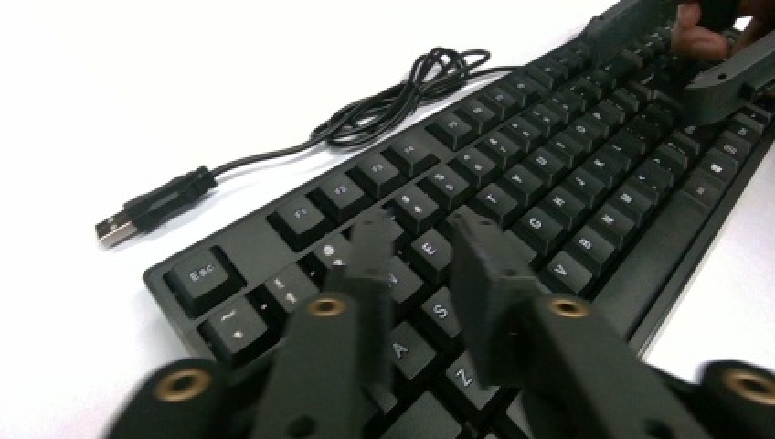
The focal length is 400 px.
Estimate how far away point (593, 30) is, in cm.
20.5
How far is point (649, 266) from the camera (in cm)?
15.2
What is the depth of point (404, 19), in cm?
29.0
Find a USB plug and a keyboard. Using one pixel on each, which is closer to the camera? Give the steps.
USB plug: at (148, 209), depth ≈ 14.9 cm
Keyboard: at (560, 152), depth ≈ 18.5 cm
Comparison: 14.9 < 18.5
Answer: USB plug
